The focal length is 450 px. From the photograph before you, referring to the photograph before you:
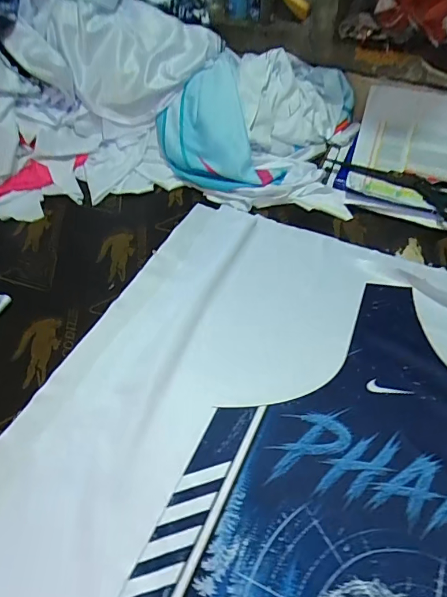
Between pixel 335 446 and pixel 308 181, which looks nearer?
pixel 335 446

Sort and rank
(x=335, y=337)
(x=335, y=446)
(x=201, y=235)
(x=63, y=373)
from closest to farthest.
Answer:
(x=335, y=446) < (x=63, y=373) < (x=335, y=337) < (x=201, y=235)

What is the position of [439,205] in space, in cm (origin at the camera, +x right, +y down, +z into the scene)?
(36.2, -15.6, 75.5)

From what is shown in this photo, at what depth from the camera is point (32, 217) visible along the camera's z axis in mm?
788

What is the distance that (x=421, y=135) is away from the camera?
2.833 ft

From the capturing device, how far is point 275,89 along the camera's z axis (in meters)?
0.90

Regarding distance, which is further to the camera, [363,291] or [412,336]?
[363,291]

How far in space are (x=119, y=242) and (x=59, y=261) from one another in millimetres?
100

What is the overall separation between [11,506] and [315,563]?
314 mm

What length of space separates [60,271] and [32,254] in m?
0.06

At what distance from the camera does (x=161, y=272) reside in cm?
68.5

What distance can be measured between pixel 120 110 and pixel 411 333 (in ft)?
2.07

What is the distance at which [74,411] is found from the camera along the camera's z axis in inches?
20.93

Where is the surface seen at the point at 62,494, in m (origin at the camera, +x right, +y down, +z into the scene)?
(-0.170, 0.207, 0.475)

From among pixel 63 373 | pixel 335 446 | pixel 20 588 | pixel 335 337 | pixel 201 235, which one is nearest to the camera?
pixel 20 588

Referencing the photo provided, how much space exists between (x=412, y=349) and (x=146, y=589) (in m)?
0.42

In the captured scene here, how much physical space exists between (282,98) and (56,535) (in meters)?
0.83

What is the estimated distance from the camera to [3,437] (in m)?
0.52

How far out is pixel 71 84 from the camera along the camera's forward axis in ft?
2.59

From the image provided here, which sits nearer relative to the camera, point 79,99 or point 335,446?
point 335,446

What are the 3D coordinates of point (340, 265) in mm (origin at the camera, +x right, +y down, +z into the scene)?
(186, -53, 715)

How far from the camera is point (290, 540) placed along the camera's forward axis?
1.488 ft

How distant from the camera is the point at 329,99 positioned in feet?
2.90
